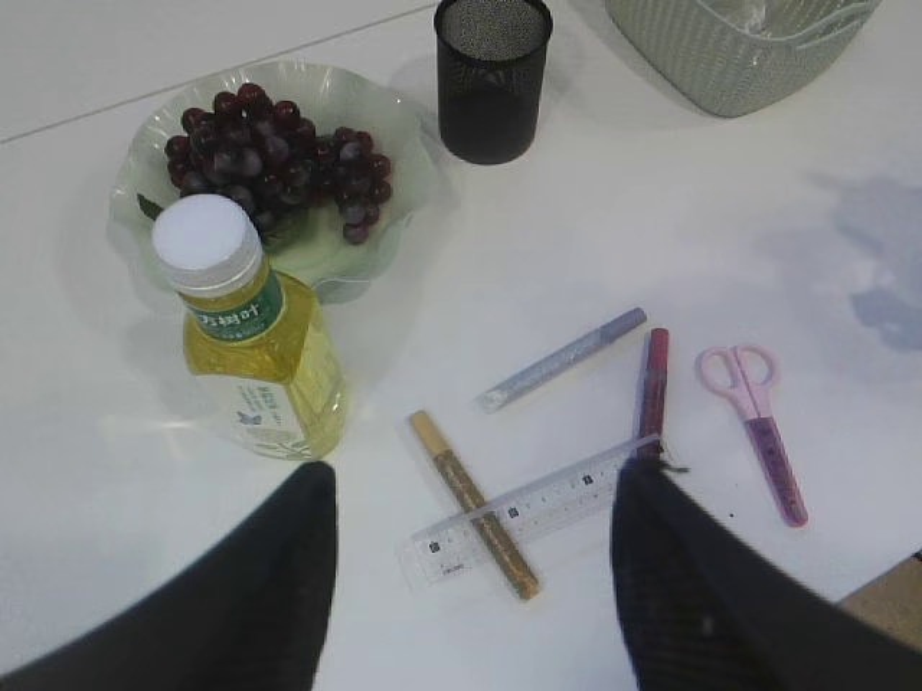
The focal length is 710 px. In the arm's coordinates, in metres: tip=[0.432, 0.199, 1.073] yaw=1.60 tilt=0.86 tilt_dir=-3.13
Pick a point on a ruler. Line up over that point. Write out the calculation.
Ruler: pixel (540, 506)
Spot straight below the gripper: (457, 642)
Error right in the picture ≈ 0.050 m
Error up in the picture ≈ 0.077 m
Picture right, in the arm's axes = (cos(yaw), sin(yaw)) = (cos(1.60), sin(1.60)) = (-0.029, 1.000)
Picture up, in the arm's axes = (-sin(yaw), cos(yaw)) = (-1.000, -0.029)
Move = error right × picture right + error up × picture up = 0.050 × (-0.029, 1.000) + 0.077 × (-1.000, -0.029) = (-0.078, 0.048) m
Target = tip + move = (0.432, 0.199) + (-0.078, 0.048) = (0.354, 0.247) m
Distance to move = √((-0.078)² + 0.048²) = 0.092 m
Lined up already (within 0.02 m)? 0.092 ≥ 0.02, so no
